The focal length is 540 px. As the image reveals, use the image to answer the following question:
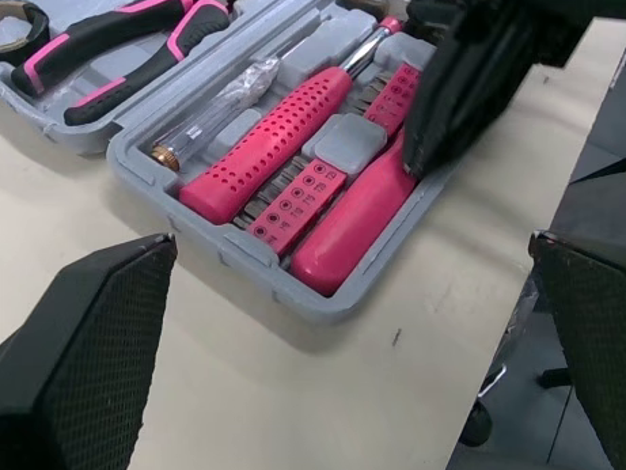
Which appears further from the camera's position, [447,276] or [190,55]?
[190,55]

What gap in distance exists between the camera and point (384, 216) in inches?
8.04

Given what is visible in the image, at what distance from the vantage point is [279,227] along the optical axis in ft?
0.661

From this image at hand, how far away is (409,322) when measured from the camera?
201 mm

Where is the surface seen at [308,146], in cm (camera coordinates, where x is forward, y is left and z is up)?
(22.6, 0.2, 3.8)

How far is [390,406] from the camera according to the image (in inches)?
7.26

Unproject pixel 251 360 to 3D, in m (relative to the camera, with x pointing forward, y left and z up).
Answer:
(0.189, 0.022, -0.044)

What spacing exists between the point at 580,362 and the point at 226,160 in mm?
160

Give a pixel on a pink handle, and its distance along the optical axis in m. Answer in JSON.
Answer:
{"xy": [349, 212], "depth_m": 0.203}

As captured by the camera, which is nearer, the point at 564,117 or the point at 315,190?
the point at 315,190

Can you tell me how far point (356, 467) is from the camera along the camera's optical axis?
17.4 cm

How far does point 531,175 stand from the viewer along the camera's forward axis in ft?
0.800

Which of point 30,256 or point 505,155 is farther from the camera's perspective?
point 505,155

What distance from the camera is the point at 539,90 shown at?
10.93 inches

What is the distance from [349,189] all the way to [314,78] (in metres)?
0.066

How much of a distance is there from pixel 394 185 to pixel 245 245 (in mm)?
63

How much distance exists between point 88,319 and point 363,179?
0.155m

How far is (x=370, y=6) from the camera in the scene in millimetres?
291
